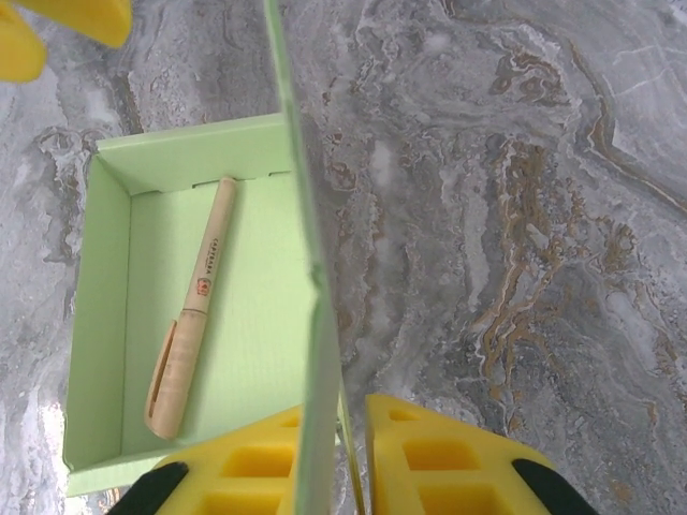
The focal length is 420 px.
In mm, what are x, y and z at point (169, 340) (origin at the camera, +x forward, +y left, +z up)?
(202, 85, -40)

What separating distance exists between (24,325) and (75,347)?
0.069m

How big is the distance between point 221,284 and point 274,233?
3.9 centimetres

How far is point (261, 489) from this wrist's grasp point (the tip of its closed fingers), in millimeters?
37

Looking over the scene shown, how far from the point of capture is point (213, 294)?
0.219m

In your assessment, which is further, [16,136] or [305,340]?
[16,136]

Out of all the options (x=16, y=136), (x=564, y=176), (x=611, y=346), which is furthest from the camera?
(x=16, y=136)

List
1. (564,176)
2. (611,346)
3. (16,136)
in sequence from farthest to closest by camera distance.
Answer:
(16,136), (564,176), (611,346)

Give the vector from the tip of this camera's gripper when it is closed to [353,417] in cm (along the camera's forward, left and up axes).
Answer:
(10.1, -0.3, -3.9)

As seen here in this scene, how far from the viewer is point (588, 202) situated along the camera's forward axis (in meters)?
0.236

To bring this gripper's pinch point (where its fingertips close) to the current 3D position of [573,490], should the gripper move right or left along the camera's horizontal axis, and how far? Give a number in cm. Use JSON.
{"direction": "right", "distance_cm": 3.0}

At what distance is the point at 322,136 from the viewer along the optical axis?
10.34 inches

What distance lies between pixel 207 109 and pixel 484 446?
0.270 metres

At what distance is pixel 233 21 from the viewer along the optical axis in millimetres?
311

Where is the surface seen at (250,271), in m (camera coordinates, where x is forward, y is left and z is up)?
(0.222, 0.050, -0.007)

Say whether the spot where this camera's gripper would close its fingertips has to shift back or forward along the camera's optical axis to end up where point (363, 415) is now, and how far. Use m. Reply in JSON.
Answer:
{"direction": "forward", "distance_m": 0.101}

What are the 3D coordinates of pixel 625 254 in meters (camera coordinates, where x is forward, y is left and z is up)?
(0.222, -0.149, 0.002)

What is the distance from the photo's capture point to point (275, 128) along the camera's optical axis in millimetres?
219

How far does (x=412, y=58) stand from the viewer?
0.945 feet

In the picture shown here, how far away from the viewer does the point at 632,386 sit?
19.4 centimetres

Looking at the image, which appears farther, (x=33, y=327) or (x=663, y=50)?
(x=663, y=50)

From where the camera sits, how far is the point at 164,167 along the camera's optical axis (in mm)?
230

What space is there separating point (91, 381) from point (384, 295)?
140mm

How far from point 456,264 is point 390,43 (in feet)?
0.568

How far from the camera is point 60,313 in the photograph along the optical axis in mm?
221

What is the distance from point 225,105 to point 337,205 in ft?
0.357
